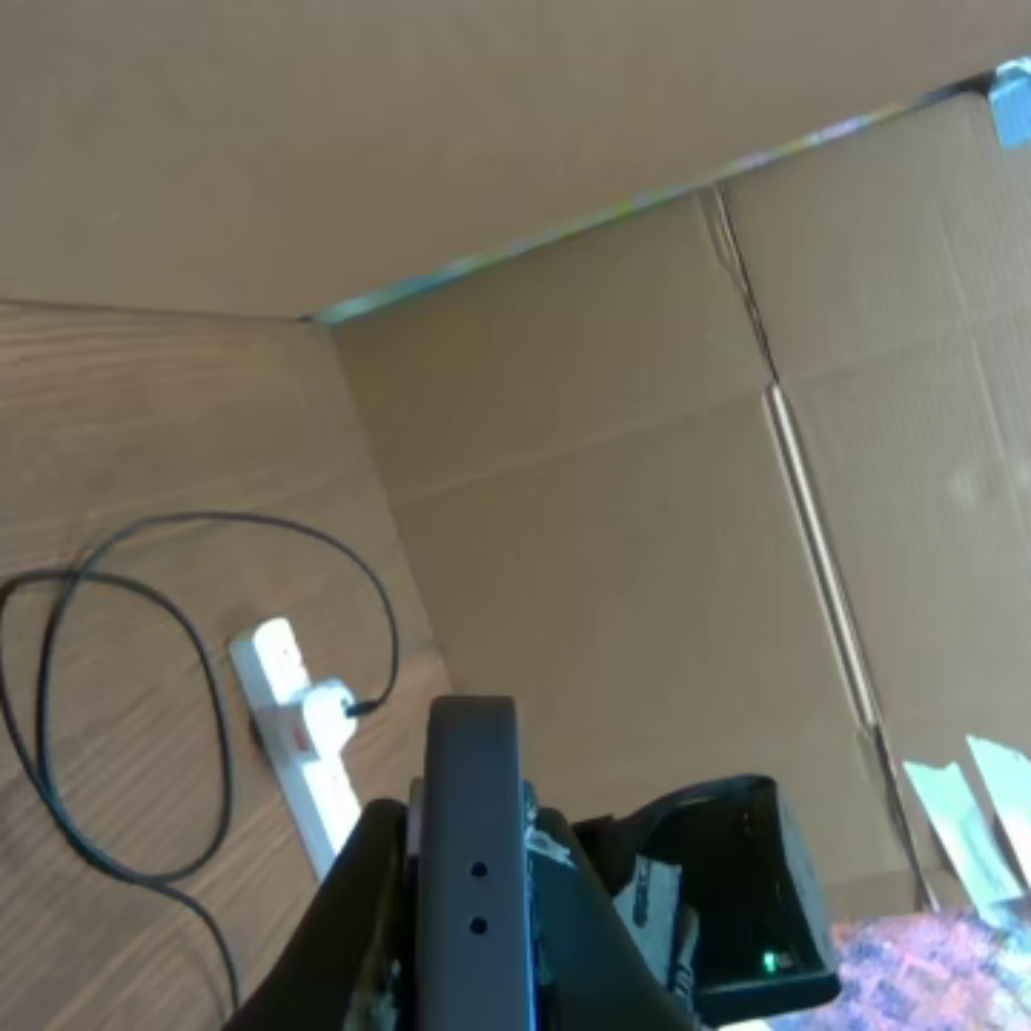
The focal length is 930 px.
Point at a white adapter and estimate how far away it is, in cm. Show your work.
Position in the image: (302, 720)
Edge pixels: (271, 759), (353, 725)
Size in pixels = sqrt((353 - 271)^2 + (759 - 725)^2) = 89 px
True size: about 6.5 cm
Depth = focal length * true size / size in pixels = 930 * 6.5 / 89 = 67.9 cm
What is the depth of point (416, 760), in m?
0.94
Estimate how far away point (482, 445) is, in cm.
103.3
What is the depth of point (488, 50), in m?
0.45
